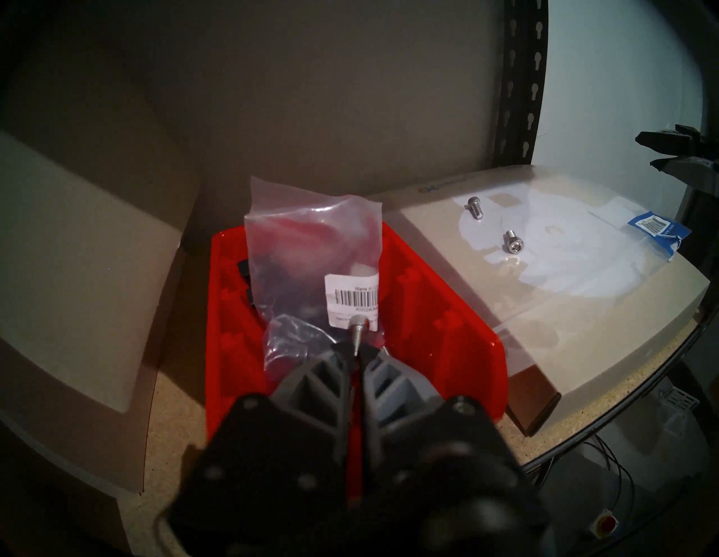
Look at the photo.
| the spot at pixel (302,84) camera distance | 25.7 cm |
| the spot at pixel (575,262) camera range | 15.8 cm |
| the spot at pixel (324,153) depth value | 30.8 cm |
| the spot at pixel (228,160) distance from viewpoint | 27.9 cm |
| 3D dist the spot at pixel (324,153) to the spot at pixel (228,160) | 10.6 cm |
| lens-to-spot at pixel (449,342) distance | 10.7 cm |
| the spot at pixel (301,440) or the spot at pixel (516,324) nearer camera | The spot at pixel (301,440) |
